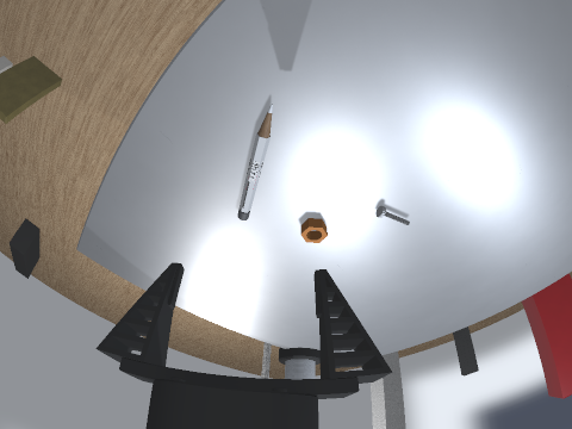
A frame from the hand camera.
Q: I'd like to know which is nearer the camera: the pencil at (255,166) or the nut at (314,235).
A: It looks like the pencil is nearer.
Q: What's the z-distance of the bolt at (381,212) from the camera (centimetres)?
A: It's roughly 19.7 cm from the lens.
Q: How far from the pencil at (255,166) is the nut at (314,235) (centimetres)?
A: Close to 8.4 cm.
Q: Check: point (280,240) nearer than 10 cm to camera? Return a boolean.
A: false
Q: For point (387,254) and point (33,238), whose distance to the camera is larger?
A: Point (33,238) is farther.
